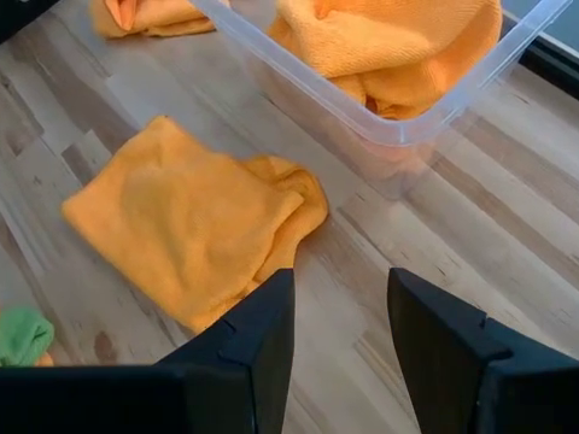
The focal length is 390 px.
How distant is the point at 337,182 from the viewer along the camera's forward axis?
36.8cm

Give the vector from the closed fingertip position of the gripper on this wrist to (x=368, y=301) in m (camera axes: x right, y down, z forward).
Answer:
(0.050, 0.053, 0.217)

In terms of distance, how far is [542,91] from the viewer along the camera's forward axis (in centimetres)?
35.3

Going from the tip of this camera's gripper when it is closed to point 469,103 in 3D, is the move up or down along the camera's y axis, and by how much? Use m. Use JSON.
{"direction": "up", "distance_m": 0.082}

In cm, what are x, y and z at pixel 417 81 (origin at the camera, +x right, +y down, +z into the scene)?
(10.0, -10.5, 29.8)

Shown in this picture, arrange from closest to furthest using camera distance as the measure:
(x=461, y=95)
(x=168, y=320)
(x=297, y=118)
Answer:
(x=461, y=95), (x=168, y=320), (x=297, y=118)

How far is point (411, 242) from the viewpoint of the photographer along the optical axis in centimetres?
33.4

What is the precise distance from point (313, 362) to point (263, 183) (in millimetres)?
164

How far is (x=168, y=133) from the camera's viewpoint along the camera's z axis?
418 mm

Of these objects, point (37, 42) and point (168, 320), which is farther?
point (37, 42)

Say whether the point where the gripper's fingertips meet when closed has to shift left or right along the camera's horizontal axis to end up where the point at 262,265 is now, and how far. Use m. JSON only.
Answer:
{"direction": "left", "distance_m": 0.039}

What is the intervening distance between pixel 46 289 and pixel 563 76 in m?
0.533

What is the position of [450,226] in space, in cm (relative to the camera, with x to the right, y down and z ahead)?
(14.0, 0.8, 33.2)

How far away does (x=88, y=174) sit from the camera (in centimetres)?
43.5

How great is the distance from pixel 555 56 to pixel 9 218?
58.0cm

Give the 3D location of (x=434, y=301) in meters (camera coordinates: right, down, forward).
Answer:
(0.031, 0.018, 0.081)

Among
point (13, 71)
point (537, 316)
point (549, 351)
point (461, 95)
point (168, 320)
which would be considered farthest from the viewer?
point (13, 71)

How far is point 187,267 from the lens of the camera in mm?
352

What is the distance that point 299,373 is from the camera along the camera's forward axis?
319 millimetres

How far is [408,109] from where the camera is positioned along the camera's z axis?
1.028 ft

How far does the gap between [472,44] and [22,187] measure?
475 millimetres

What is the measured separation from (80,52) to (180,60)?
0.474 ft

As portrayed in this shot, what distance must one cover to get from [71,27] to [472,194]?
536mm

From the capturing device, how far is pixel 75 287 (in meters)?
0.391

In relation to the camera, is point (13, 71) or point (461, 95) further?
point (13, 71)

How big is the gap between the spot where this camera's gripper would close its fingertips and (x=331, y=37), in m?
0.222

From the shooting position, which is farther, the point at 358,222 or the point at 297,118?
the point at 297,118
